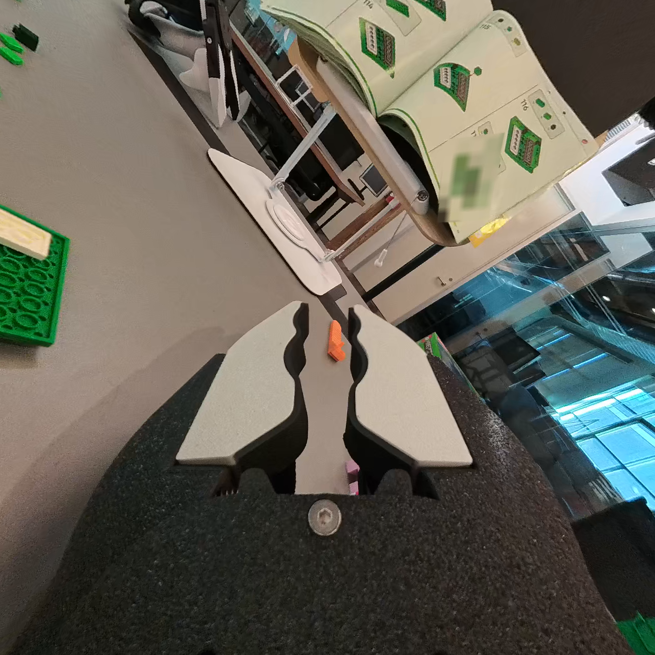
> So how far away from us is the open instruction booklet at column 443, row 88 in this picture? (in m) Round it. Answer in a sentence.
The depth of the open instruction booklet at column 443, row 88 is 0.28 metres.
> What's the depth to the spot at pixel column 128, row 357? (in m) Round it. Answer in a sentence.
The distance between the camera and the spot at pixel column 128, row 357 comes out to 0.13 metres.
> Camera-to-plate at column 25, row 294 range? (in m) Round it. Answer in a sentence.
The picture puts the plate at column 25, row 294 at a depth of 0.10 metres.
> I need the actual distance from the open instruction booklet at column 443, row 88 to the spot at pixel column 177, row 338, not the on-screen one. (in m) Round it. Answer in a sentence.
distance from the open instruction booklet at column 443, row 88 to the spot at pixel column 177, row 338 is roughly 0.35 metres
